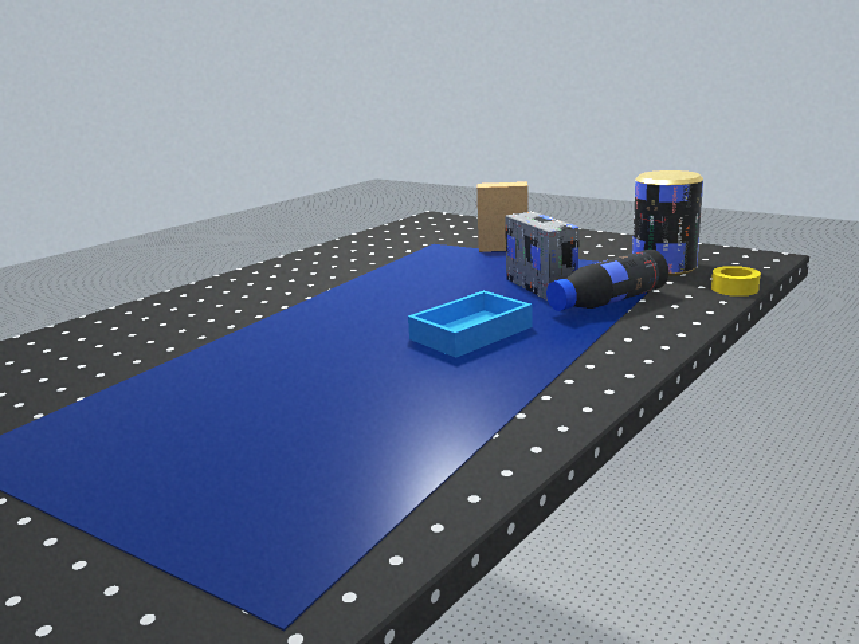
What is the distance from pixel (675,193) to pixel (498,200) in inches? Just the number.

9.4

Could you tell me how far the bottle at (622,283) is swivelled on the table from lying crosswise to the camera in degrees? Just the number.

33

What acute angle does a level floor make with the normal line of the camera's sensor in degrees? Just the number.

20

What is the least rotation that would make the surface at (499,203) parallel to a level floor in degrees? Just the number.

90

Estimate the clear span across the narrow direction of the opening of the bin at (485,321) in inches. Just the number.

2.2

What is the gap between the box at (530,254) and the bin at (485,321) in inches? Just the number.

2.6

